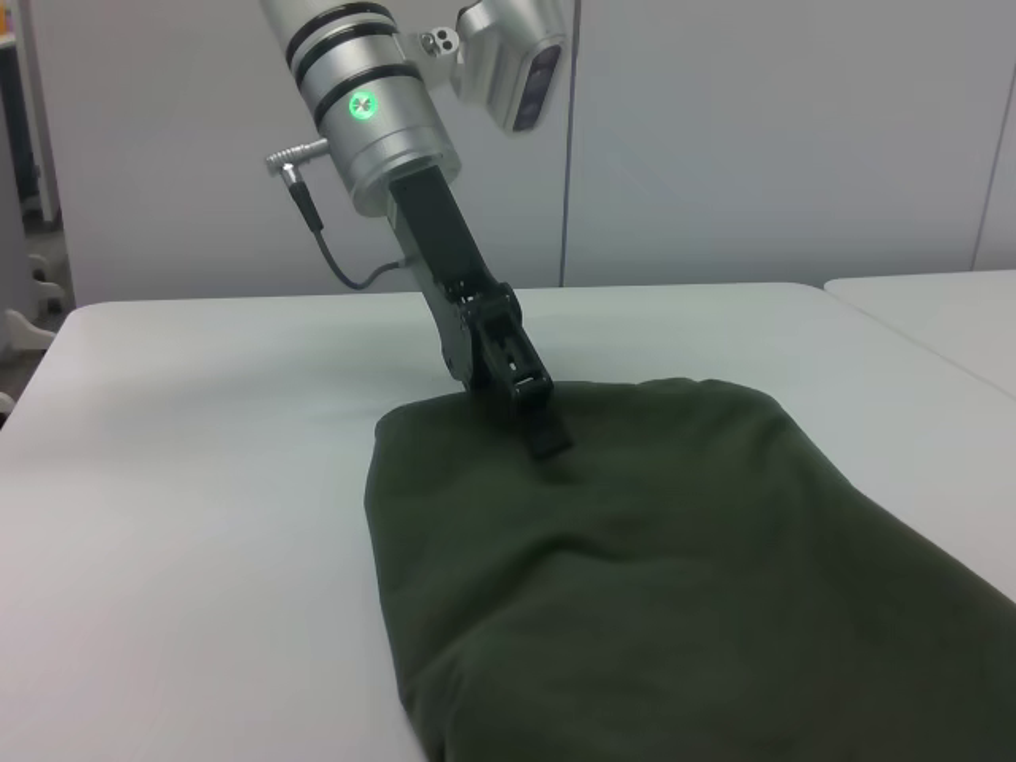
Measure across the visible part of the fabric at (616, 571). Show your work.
Real size ≈ 24.0 cm
Edges: (378, 571), (969, 571)
Size in the image = 969 − 378 = 591 px
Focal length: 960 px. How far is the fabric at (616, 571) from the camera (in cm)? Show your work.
Distance from the camera = focal length × real size ÷ size in the image = 960 × 24.0 ÷ 591 = 39.0 cm
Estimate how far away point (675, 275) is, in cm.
86.9
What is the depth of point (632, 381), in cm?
60.8
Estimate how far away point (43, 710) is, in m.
0.32
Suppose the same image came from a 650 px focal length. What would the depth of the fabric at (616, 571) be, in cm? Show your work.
Distance from the camera = focal length × real size ÷ size in the image = 650 × 24.0 ÷ 591 = 26.4 cm
